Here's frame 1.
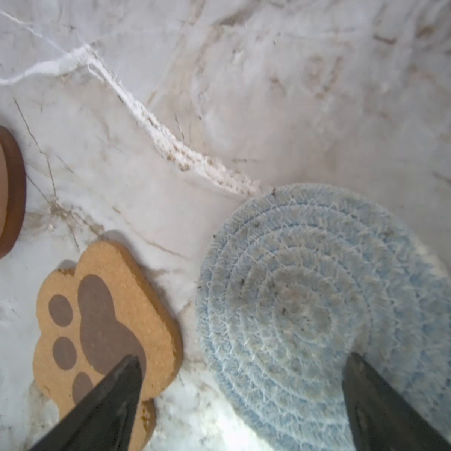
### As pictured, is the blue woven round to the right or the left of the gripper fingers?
right

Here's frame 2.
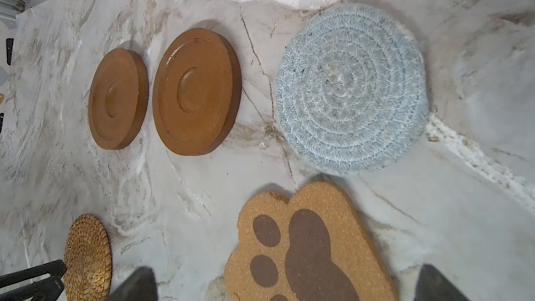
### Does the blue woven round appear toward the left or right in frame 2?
right

